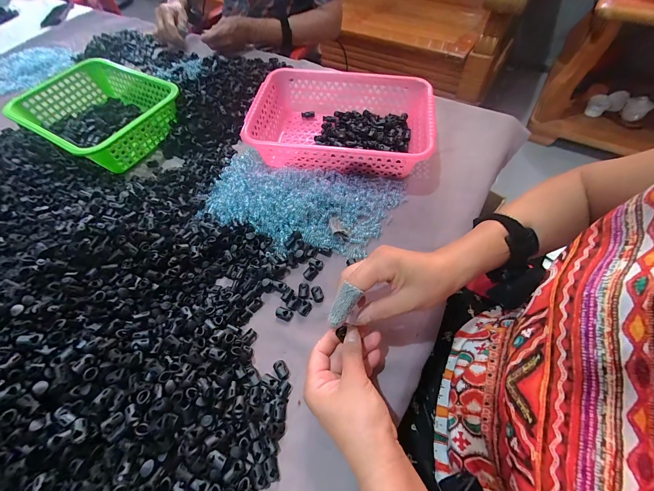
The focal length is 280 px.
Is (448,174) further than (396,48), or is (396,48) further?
(396,48)

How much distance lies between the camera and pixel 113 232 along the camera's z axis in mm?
375

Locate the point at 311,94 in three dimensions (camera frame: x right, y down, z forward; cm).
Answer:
(-3.2, -31.0, 58.1)

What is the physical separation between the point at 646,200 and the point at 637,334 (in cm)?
10.2

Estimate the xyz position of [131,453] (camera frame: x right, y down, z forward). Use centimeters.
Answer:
(-18.8, 20.0, 27.3)

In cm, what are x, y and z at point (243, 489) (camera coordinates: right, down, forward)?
(-8.2, 24.0, 27.8)

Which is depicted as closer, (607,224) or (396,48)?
(607,224)

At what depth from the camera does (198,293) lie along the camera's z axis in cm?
39.4

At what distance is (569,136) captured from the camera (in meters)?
1.210

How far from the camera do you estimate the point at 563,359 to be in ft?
0.701

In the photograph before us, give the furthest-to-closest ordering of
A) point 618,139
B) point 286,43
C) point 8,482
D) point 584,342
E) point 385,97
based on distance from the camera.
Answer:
point 618,139
point 286,43
point 385,97
point 8,482
point 584,342

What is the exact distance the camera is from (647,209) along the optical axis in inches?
8.31

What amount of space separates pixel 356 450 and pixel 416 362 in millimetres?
135

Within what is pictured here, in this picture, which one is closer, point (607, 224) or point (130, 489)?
point (607, 224)

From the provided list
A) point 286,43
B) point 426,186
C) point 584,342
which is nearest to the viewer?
point 584,342

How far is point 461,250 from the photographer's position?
303mm

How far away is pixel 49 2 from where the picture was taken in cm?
115.0

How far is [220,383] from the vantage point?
0.314 m

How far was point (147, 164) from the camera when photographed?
565mm

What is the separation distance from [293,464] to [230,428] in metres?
0.076

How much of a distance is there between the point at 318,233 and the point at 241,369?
0.694 ft

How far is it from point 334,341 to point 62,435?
0.902ft

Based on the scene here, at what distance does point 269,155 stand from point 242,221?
0.423 ft
